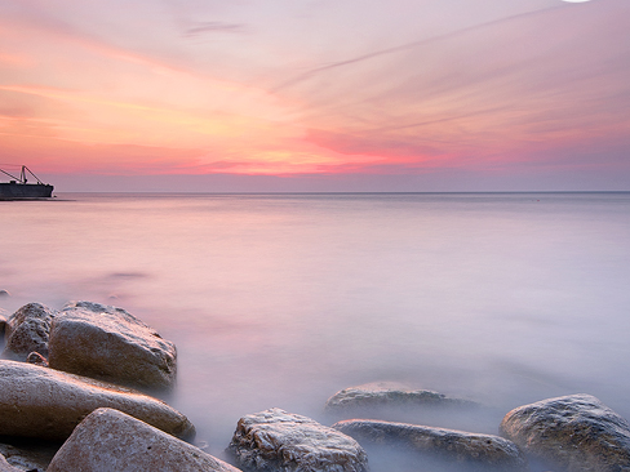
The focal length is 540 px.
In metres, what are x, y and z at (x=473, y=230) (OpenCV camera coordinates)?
(6.04, -0.02, 22.53)

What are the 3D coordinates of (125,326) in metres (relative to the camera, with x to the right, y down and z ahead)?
(-1.62, 0.78, 4.33)

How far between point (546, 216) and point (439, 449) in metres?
32.9

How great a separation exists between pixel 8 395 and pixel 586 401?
344 centimetres

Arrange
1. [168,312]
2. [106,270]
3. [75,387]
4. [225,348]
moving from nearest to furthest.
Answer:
[75,387] < [225,348] < [168,312] < [106,270]

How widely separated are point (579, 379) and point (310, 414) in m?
2.62

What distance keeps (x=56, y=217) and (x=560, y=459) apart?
2945 cm

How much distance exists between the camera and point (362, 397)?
4.03m

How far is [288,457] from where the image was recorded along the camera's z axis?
2833mm

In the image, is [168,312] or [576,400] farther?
[168,312]

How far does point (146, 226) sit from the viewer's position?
77.5ft

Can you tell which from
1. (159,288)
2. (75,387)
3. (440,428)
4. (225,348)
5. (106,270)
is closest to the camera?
(75,387)

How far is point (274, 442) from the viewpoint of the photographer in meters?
2.90

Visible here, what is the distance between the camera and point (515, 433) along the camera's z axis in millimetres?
3459

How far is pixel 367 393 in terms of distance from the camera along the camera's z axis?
13.4 ft

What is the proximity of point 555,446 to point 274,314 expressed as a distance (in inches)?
180

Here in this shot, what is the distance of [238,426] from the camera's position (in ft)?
10.5

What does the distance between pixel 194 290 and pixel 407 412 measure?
18.4 ft

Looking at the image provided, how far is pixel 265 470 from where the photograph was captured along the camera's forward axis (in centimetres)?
282

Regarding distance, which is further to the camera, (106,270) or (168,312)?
(106,270)

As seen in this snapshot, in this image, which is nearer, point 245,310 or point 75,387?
point 75,387

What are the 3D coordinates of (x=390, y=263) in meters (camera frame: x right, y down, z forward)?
(1.63, 0.72, 12.60)

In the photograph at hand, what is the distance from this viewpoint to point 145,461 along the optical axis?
2.07m
